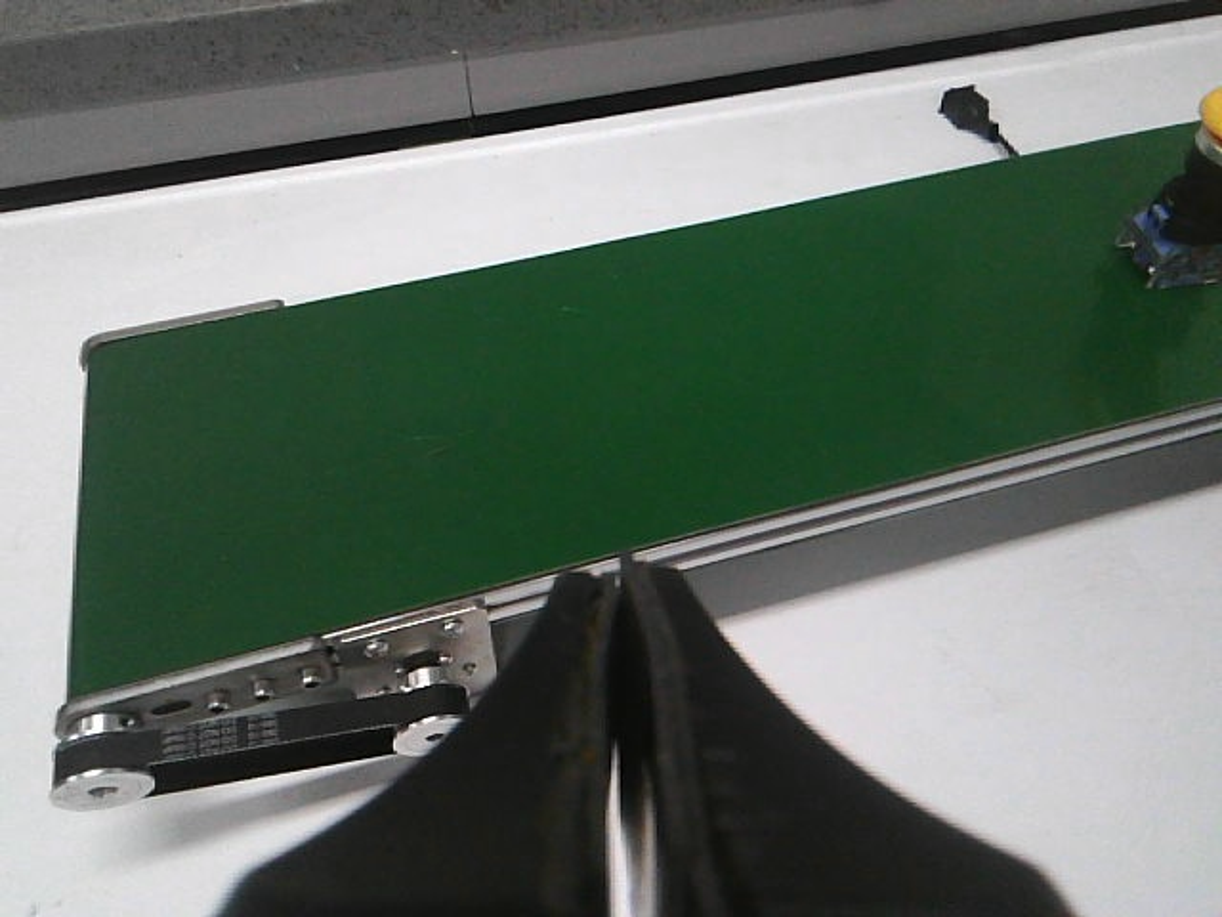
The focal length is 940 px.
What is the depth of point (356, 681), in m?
0.313
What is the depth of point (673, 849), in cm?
6.4
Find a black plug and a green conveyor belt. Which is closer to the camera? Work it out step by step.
Black plug: at (965, 106), depth ≈ 57.0 cm
Green conveyor belt: at (319, 467), depth ≈ 34.1 cm
Comparison: 34.1 < 57.0
Answer: green conveyor belt
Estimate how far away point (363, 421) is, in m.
0.353
